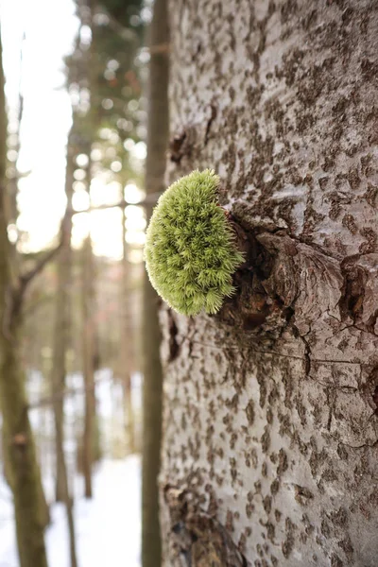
Q: I'm curious how wide the green moss clump is. [inches] Use a full sentence.
A: The estimated width of the green moss clump is 2.4 in.
Q: The green moss clump — real length (inches)? Use a full sentence.
A: The true length of the green moss clump, not its pixel size, is 3.7 in.
Q: Depth reading at the green moss clump (inches)? Use a full sentence.
A: The distance between the lens and the green moss clump is 11.9 in.
